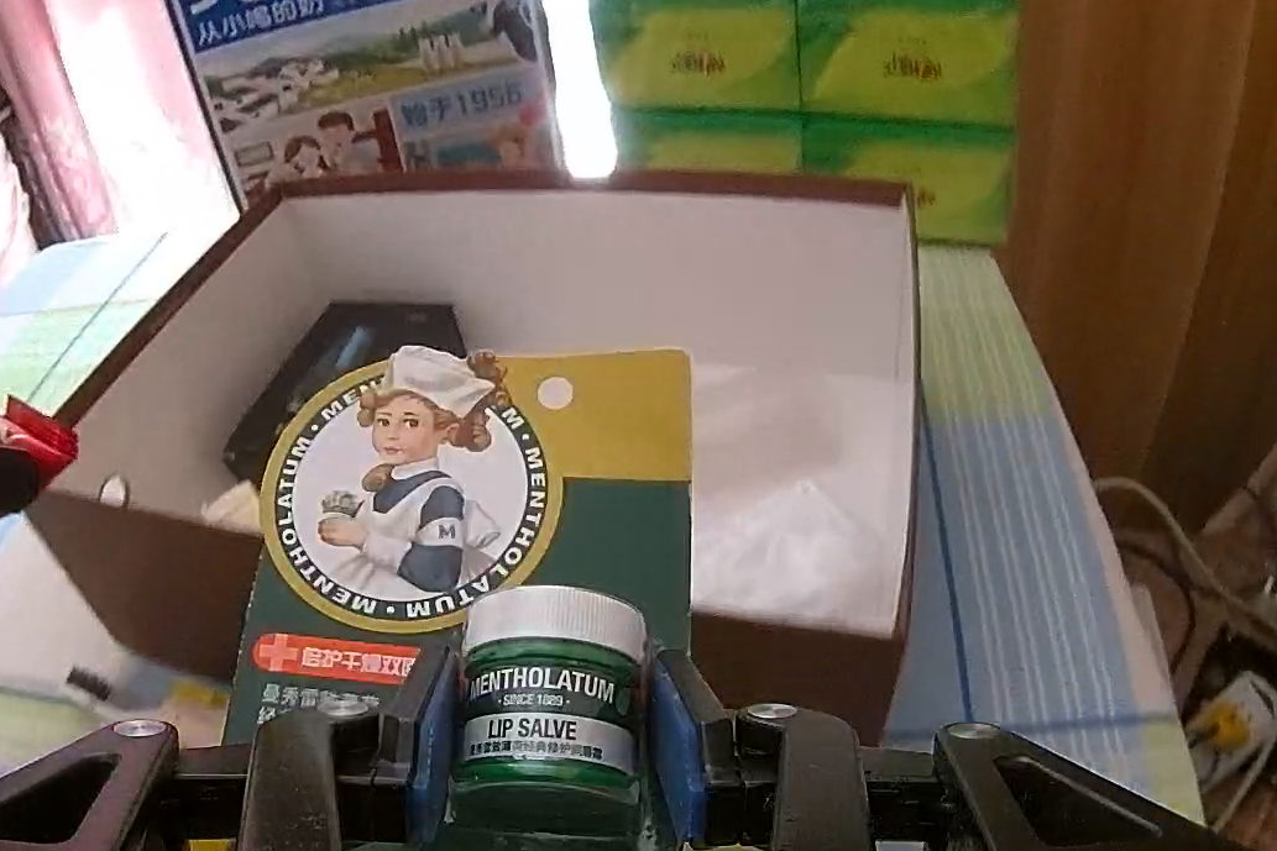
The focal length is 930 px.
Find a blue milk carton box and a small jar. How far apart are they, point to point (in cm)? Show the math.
Blue milk carton box: pixel (359, 10), depth ≈ 49.6 cm
Small jar: pixel (551, 707), depth ≈ 12.4 cm
Offset across the image ≈ 31.7 cm
Depth offset = 49.6 - 12.4 = 37.2 cm
Total distance = sqrt(offset across the image^2 + depth offset^2) = sqrt(31.7^2 + 37.2^2) = 48.9 cm
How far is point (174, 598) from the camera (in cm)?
33.6
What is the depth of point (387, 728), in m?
0.100
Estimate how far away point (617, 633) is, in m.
0.133
